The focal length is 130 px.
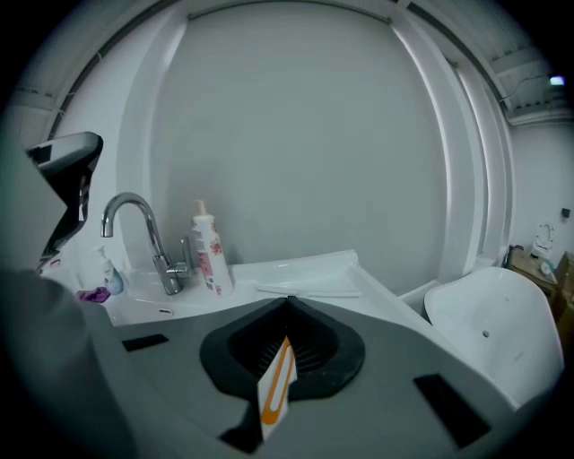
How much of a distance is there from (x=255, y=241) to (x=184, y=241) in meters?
0.223

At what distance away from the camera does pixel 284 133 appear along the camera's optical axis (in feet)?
1.288

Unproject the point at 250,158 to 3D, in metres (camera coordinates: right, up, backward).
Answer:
(-0.119, 0.233, -0.404)

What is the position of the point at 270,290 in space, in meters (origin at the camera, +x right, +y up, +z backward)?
(-0.037, -0.134, -0.280)

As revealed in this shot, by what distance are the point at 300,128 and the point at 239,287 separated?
1.668ft

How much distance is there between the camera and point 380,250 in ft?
1.562

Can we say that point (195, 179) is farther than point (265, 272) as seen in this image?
Yes

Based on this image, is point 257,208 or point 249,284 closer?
point 249,284

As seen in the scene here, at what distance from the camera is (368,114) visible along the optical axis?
381 millimetres

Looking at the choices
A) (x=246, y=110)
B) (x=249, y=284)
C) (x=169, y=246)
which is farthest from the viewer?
(x=169, y=246)

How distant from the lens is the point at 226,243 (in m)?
0.454

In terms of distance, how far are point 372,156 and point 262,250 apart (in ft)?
1.735

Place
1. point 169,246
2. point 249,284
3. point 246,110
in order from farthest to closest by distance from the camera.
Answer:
point 169,246, point 246,110, point 249,284

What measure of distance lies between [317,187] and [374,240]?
0.300 metres

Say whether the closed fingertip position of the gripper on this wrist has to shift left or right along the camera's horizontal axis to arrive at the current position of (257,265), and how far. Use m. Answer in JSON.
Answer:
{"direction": "left", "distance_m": 0.063}

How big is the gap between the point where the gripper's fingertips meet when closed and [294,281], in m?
0.214

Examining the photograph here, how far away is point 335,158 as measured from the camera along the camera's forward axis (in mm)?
414

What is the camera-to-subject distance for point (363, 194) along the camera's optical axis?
1.434 ft

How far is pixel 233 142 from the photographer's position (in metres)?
0.391

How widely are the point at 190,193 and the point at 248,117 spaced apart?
333 millimetres

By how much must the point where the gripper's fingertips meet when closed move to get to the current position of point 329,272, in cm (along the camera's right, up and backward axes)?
(11.0, -5.0, -20.6)

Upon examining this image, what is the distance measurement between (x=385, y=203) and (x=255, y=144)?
511mm

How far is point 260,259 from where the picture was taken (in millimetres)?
466

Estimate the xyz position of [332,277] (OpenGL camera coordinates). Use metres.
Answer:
(0.109, -0.116, -0.309)

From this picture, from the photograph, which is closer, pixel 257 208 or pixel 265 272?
pixel 265 272

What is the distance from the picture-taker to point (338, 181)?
428 millimetres

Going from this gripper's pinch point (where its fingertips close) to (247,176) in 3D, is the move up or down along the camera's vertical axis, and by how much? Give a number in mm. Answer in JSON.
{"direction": "up", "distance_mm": 228}
